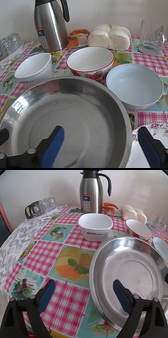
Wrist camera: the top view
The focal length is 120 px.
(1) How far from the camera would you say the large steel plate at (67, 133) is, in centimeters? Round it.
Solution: 18 centimeters.
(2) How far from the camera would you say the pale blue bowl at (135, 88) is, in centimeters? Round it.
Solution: 23 centimeters.
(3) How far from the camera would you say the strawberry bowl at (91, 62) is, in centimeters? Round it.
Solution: 32 centimeters.
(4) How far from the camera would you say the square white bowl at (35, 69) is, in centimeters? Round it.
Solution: 36 centimeters.
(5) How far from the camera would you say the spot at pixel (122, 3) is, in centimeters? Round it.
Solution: 44 centimeters.
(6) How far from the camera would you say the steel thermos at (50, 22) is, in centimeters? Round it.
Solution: 40 centimeters.
